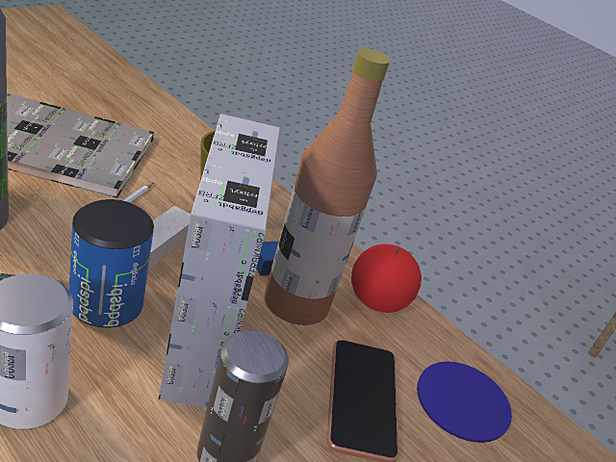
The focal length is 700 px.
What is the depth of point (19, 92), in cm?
100.5
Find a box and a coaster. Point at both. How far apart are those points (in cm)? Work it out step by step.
Box: pixel (219, 255), depth ≈ 53.8 cm
Coaster: pixel (464, 401), depth ≈ 72.5 cm
Difference across the image ≈ 28.0 cm
Depth difference = 72.5 − 53.8 = 18.7 cm
Distance = √(difference across the image² + depth difference²) = √(28.0² + 18.7²) = 33.7 cm
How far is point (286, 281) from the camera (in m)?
0.74
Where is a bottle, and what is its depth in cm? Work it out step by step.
Pixel: (327, 202)
Opposite edges: (298, 174), (368, 198)
Apparent size = √((368 − 298)² + (198 − 174)²) = 74 px
Real size ≈ 7.2 cm
Distance = focal length × real size / apparent size = 700 × 7.2 / 74 = 68.1 cm
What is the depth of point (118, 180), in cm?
86.9
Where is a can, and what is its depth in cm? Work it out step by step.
Pixel: (110, 262)
Opposite edges: (106, 327), (114, 200)
Apparent size = √((114 − 106)² + (327 − 200)²) = 127 px
Real size ≈ 12.6 cm
Distance = focal length × real size / apparent size = 700 × 12.6 / 127 = 69.4 cm
